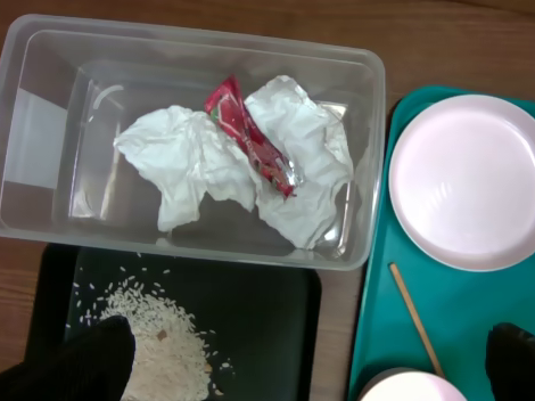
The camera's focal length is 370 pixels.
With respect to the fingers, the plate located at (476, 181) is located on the right.
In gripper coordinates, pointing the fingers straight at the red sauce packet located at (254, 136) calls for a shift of 5.7 cm left and 2.7 cm down.
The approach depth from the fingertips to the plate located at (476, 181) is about 30.8 cm.
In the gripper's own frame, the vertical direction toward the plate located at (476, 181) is down.
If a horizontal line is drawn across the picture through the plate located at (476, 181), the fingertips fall below it.
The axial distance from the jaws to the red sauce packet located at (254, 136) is 29.0 cm.
